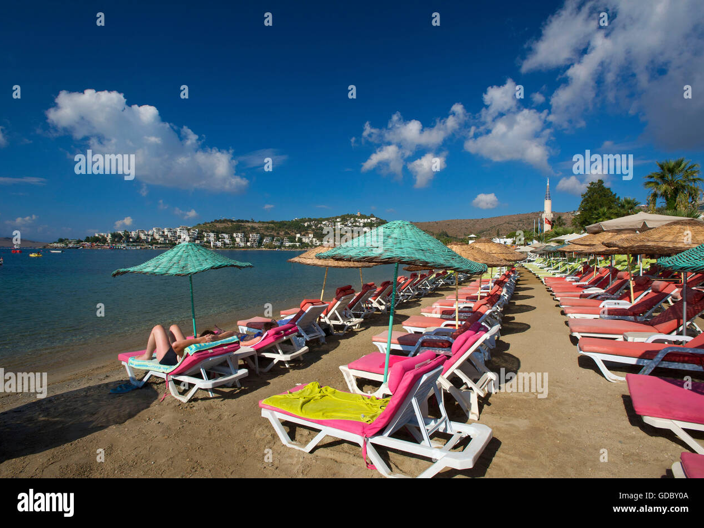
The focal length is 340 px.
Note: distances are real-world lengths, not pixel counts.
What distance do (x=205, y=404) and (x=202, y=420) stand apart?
1.51 feet

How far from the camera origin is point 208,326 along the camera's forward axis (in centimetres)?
1158

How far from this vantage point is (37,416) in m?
4.20

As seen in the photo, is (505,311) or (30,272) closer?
(505,311)

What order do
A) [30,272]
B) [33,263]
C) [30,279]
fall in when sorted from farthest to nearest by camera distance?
[33,263] > [30,272] > [30,279]

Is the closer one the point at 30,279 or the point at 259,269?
the point at 30,279

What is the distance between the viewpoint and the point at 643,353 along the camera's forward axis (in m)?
4.35

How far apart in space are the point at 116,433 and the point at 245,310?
11.7m

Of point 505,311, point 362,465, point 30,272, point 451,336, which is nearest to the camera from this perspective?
point 362,465

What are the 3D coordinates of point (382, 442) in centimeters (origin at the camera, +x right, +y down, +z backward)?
(24, 141, -265)

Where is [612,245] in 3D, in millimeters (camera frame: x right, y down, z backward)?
(6000, -414, -7724)

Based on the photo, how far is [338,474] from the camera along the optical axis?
2745 mm

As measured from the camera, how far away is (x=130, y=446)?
10.9 ft

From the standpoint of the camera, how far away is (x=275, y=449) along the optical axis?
3.14 meters

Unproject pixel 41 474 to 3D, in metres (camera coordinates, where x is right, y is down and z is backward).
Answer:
(-2.69, 1.83, -2.91)

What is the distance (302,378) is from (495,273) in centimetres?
2644

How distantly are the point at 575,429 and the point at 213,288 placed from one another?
24.3m

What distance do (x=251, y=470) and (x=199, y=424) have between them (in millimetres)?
1204

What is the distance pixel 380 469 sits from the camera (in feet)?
8.56

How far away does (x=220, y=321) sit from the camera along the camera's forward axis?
12487mm

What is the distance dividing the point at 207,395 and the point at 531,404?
13.3 feet

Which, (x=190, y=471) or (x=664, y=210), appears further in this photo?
(x=664, y=210)

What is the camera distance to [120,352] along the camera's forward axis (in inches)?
331
